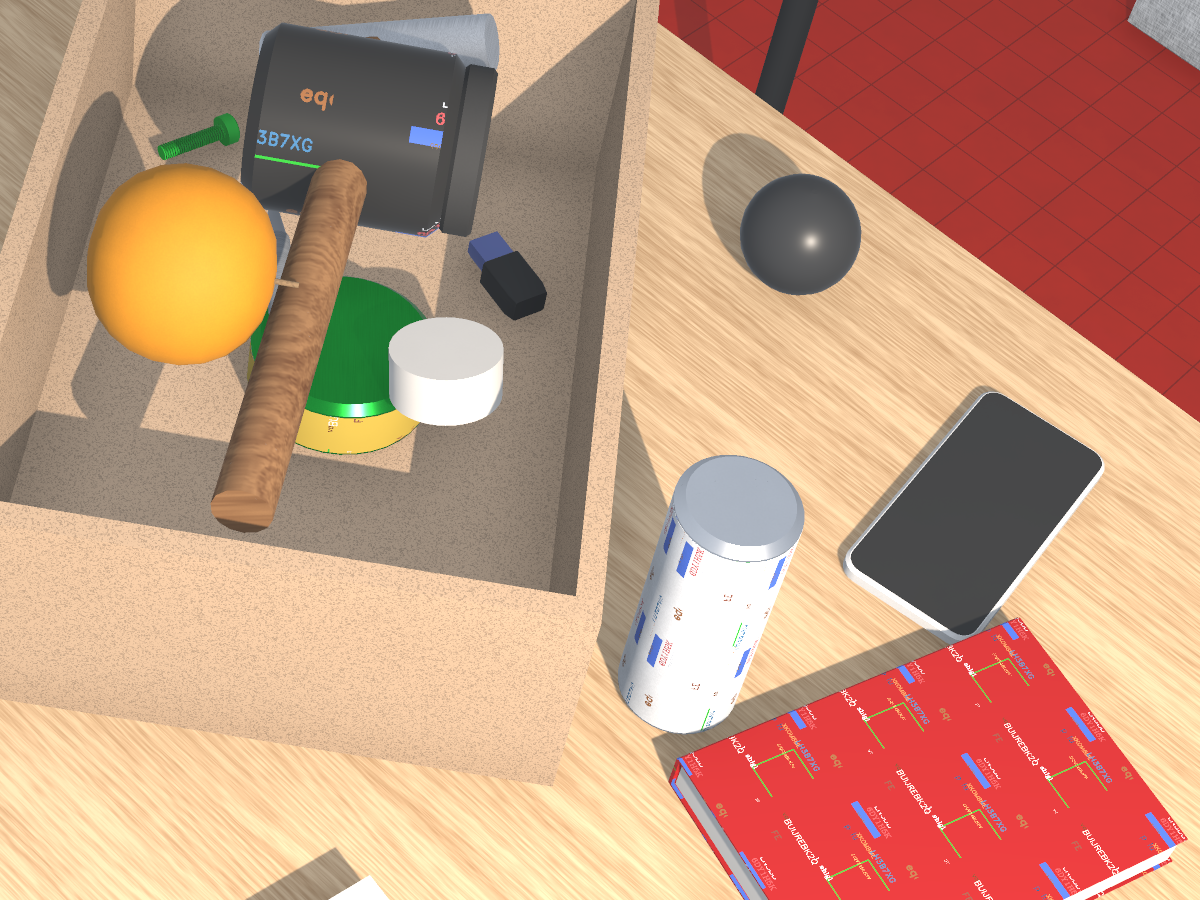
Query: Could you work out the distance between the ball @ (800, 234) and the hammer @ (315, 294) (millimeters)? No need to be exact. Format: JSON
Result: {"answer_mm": 271}
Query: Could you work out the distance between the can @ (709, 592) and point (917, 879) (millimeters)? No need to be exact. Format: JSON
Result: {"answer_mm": 152}
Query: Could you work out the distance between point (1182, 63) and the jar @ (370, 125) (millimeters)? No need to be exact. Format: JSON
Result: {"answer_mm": 1628}
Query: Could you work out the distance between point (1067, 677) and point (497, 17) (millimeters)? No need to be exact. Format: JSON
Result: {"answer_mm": 415}
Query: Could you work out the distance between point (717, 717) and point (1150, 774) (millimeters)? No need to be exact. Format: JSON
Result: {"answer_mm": 198}
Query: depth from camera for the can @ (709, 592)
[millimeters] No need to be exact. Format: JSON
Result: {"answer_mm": 981}
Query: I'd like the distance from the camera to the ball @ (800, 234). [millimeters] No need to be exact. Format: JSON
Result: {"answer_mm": 1196}
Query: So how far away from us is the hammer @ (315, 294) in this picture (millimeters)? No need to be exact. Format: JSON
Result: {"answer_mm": 1037}
